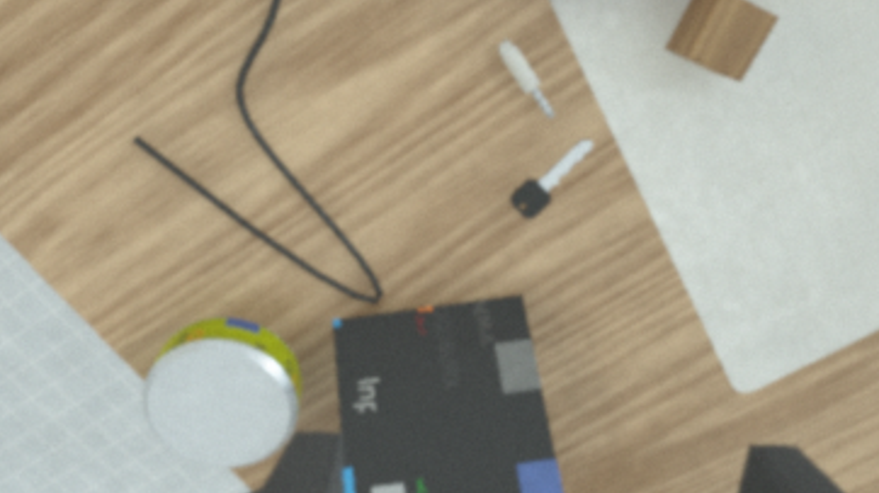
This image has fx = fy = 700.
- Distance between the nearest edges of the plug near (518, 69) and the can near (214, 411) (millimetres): 190
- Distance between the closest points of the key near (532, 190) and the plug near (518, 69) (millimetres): 21
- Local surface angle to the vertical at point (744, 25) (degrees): 90
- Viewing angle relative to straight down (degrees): 22
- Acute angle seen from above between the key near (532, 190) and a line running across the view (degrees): 45
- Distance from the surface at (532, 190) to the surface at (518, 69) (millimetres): 64
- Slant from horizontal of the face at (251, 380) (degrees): 0
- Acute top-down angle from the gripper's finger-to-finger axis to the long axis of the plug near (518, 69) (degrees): 52
